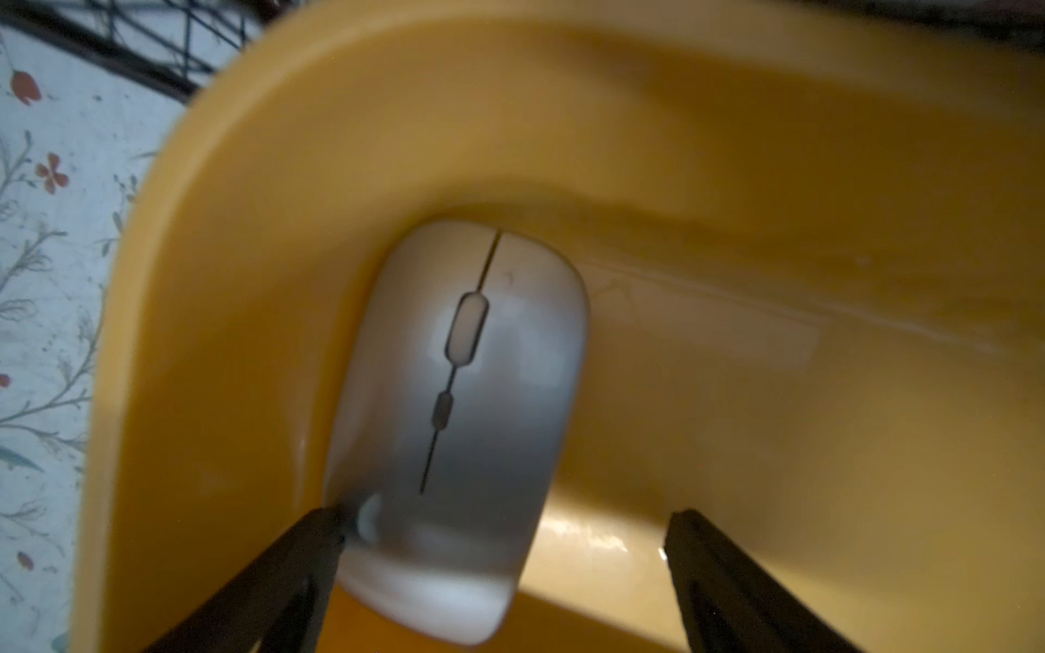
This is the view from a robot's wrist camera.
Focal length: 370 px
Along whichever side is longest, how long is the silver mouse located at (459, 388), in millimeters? 99mm
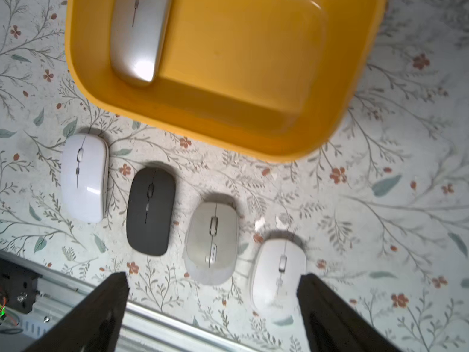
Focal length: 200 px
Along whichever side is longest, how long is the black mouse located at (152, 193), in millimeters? 108mm
